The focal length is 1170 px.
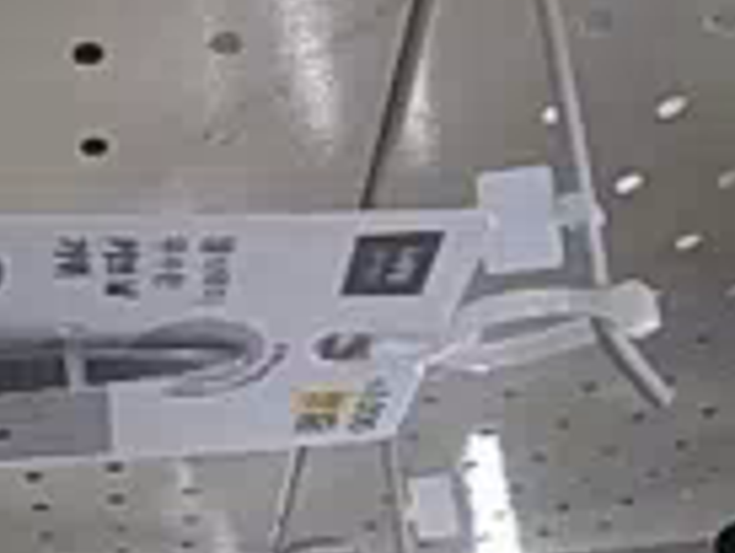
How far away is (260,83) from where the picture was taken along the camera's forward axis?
0.856ft

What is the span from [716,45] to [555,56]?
78 mm

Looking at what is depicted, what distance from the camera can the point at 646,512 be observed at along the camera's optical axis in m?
0.549

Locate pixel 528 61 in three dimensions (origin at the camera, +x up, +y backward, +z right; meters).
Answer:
(0.047, -0.274, 0.034)

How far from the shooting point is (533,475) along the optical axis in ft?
1.598

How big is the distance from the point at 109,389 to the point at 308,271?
4.3 centimetres

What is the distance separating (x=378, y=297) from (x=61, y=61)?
10.5cm

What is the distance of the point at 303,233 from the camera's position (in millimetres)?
157

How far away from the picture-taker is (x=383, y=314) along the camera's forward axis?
7.06 inches

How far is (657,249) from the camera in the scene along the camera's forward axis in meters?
0.355

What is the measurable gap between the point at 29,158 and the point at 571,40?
0.124 meters

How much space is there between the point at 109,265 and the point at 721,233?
9.42 inches

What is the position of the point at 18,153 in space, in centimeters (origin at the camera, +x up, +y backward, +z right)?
(2.8, -26.1, -8.0)

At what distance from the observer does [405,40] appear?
0.264 m

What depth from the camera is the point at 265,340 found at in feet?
0.591

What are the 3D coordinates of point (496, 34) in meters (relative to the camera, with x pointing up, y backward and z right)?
(0.052, -0.265, 0.026)

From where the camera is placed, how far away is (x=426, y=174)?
11.89 inches

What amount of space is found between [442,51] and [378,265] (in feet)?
0.364
